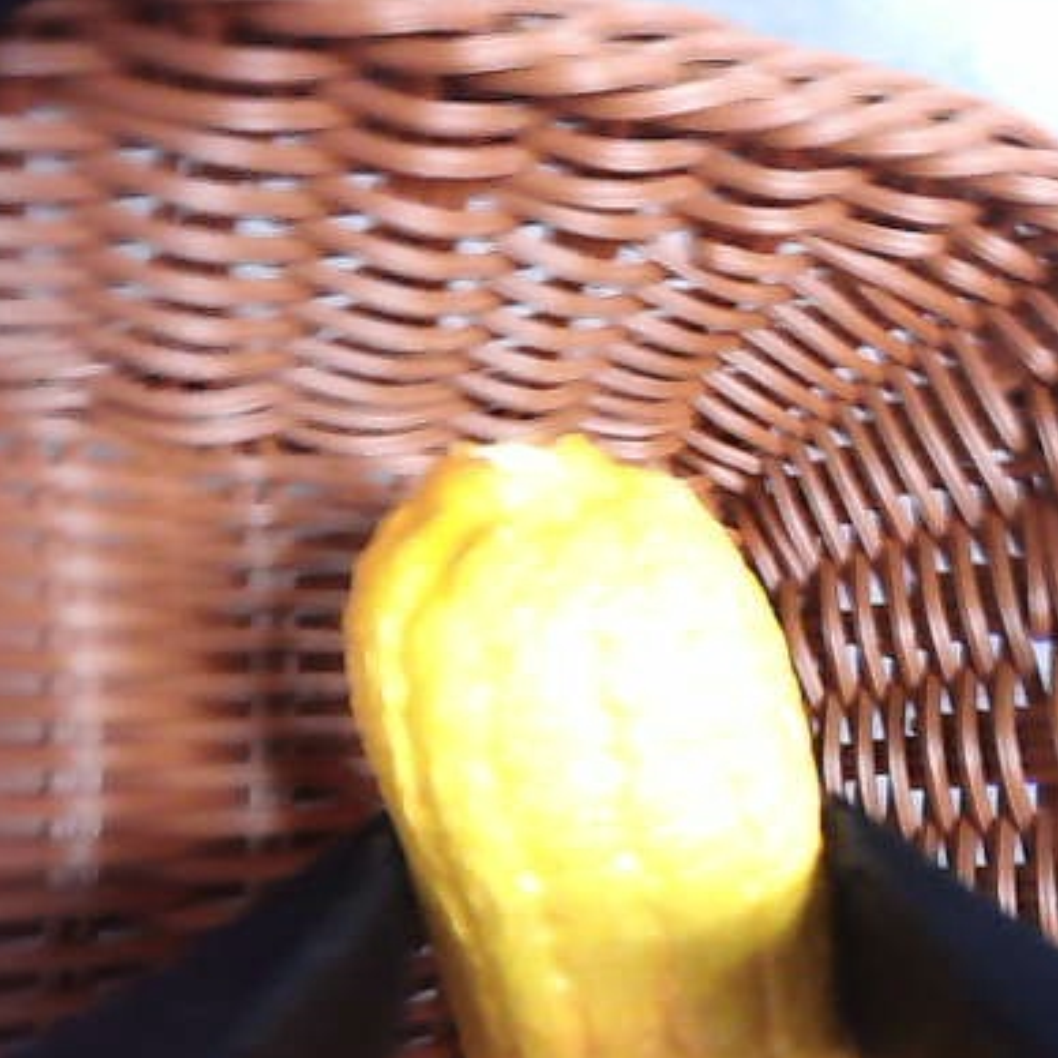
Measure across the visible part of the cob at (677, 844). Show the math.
Real size ≈ 4.7 cm
Edge pixels: (421, 895), (820, 817)
Size in the image = √((820 − 421)² + (895 − 817)²) = 407 px
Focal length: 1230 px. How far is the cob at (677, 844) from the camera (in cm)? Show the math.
Distance = focal length × real size / size in the image = 1230 × 4.7 / 407 = 14.2 cm
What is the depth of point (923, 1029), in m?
0.12
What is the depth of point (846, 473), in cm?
22.3
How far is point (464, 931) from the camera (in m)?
0.14
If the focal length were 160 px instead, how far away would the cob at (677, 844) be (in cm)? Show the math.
Distance = focal length × real size / size in the image = 160 × 4.7 / 407 = 1.8 cm
